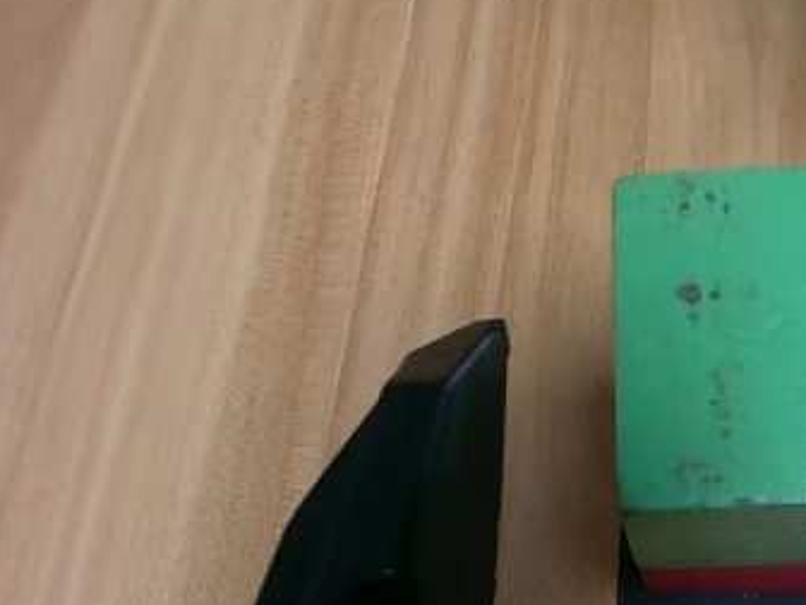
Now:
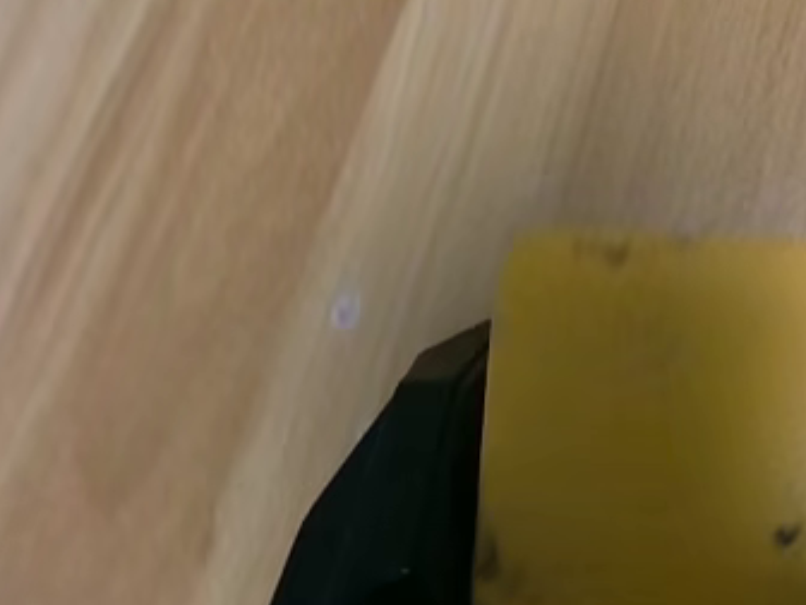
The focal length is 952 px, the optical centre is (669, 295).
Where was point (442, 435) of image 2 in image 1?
on the gripper
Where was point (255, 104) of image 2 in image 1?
out of view
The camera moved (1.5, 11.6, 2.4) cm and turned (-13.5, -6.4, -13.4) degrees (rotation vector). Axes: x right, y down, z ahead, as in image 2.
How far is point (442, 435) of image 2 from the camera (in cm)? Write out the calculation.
In image 1: it moves with the camera, so can't triangulate
Estimated depth ~ 8.9 cm
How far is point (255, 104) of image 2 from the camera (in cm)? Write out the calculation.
In image 1: out of view, so can't triangulate
Estimated depth ~ 13.9 cm
